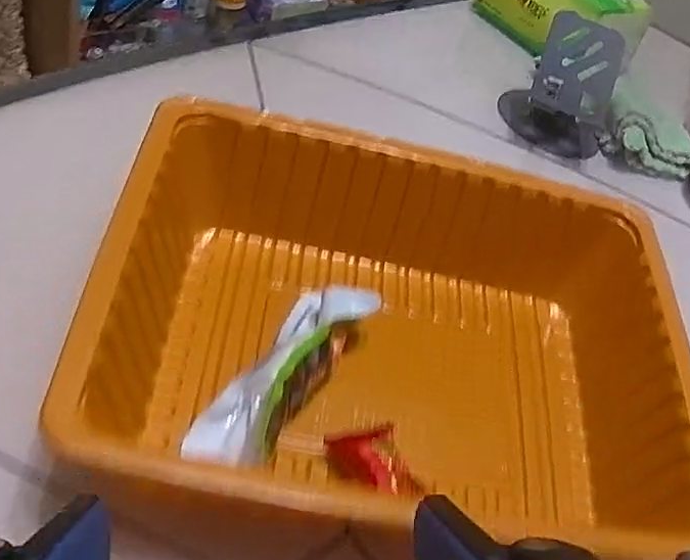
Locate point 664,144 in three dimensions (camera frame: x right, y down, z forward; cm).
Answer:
(26.1, -11.1, 57.4)

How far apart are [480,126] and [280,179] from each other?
0.22 metres

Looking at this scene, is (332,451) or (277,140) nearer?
(332,451)

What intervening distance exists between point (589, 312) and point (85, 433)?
0.29m

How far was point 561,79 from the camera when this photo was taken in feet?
1.74

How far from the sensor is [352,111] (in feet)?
1.74

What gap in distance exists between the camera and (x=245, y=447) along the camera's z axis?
0.30 meters

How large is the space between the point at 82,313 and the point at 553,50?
0.40 metres

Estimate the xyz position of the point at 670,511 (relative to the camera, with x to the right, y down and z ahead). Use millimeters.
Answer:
(144, 98, 301)

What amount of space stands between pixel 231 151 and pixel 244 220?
40mm

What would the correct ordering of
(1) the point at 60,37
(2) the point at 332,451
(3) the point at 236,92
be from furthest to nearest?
(1) the point at 60,37
(3) the point at 236,92
(2) the point at 332,451

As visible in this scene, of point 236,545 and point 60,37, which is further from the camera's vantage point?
point 60,37

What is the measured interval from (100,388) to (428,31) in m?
0.49

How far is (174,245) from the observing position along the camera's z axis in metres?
0.37

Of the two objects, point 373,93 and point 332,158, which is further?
point 373,93

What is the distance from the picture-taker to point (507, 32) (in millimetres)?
680

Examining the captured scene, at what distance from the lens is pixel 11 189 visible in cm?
39.8

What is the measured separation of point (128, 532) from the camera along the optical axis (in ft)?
0.93

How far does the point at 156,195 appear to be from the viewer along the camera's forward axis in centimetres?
33.3

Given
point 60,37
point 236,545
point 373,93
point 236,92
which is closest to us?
point 236,545

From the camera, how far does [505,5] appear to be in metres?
0.67

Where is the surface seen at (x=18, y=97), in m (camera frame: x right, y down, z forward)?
(-0.209, -0.121, 0.453)

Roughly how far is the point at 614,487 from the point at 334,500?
6.46 inches
